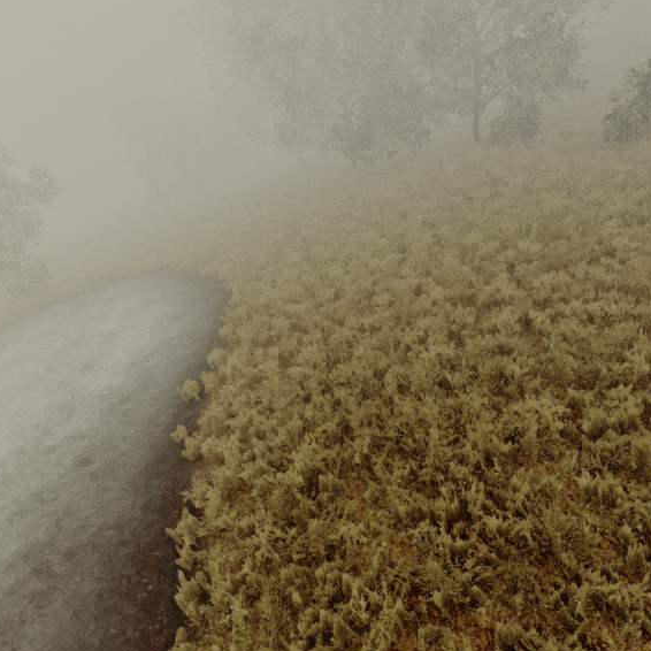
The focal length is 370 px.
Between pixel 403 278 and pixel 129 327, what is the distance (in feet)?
33.8

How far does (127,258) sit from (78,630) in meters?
23.0

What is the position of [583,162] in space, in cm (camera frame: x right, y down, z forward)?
(969, -615, 1398)

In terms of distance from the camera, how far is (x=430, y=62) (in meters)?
18.6

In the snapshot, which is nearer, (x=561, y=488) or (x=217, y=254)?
(x=561, y=488)

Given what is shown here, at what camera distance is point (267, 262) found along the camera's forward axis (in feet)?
50.5

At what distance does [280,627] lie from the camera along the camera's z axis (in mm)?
4199

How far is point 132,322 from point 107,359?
261 centimetres

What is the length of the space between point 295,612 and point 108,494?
433 centimetres

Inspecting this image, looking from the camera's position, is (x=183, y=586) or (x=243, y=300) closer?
(x=183, y=586)

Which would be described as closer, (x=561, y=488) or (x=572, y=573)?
(x=572, y=573)

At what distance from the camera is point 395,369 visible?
711 centimetres

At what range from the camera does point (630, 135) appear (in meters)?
15.3

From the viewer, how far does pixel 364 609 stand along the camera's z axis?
3.91 meters

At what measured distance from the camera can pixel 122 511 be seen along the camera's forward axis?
6249 millimetres

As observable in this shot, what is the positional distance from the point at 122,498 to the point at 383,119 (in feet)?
81.6

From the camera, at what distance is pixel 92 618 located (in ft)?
15.9

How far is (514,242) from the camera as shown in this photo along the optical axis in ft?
32.8

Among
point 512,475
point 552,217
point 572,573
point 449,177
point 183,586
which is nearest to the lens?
point 572,573

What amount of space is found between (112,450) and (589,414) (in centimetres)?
862

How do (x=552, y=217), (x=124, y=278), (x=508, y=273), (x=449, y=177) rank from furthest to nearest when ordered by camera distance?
(x=124, y=278) > (x=449, y=177) > (x=552, y=217) > (x=508, y=273)

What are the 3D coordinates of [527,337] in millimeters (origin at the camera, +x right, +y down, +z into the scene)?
(3870, 218, 7204)
